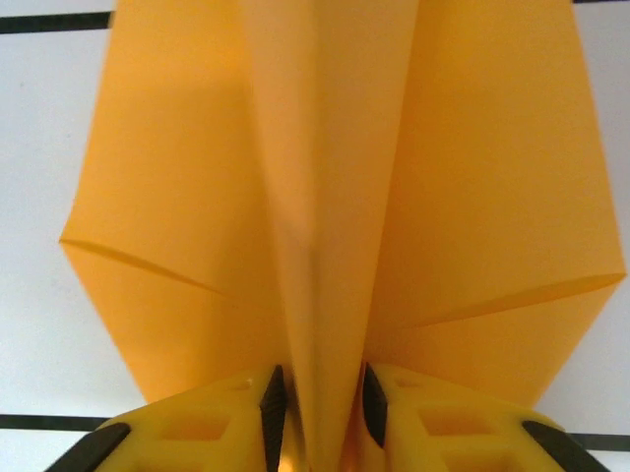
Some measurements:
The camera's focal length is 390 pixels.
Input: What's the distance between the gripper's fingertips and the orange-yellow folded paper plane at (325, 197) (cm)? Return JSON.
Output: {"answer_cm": 4.4}
